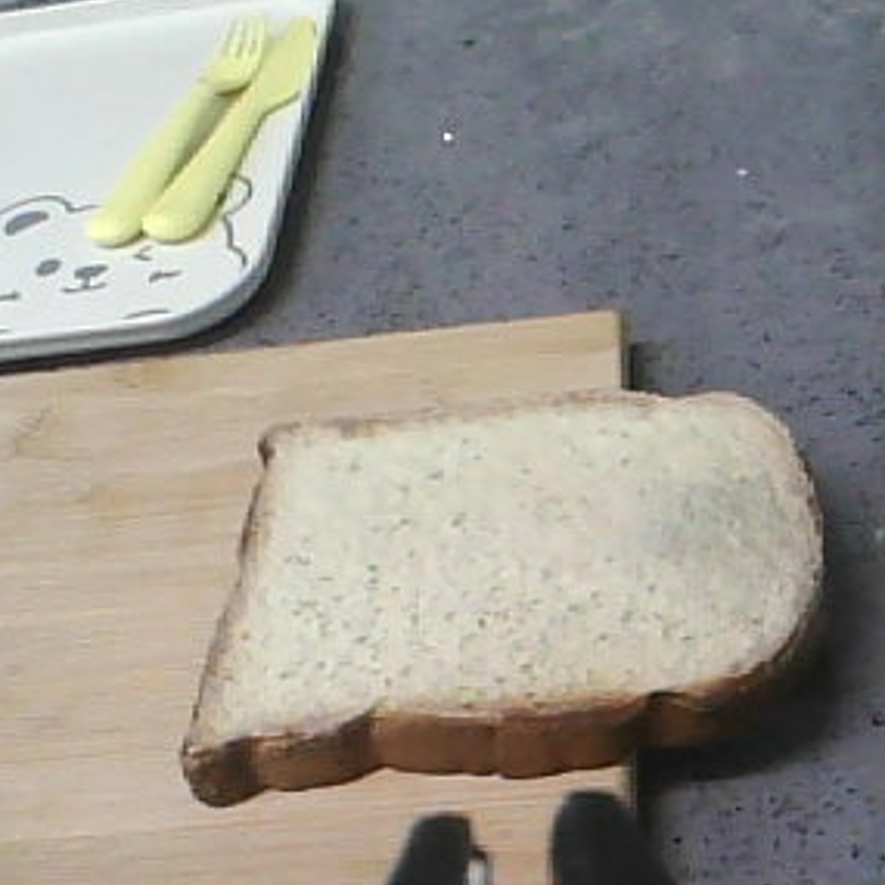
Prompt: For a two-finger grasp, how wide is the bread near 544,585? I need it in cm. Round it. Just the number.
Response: 13

